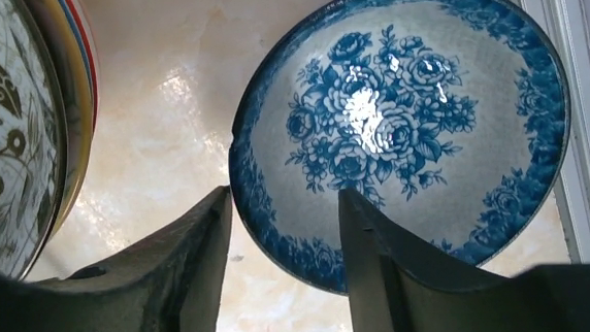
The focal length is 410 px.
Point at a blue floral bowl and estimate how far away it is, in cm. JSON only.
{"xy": [399, 111], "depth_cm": 17.6}
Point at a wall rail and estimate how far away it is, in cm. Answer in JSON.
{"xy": [571, 44], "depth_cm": 22.9}
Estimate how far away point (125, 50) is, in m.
0.167
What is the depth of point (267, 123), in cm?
15.3
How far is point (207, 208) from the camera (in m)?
0.114
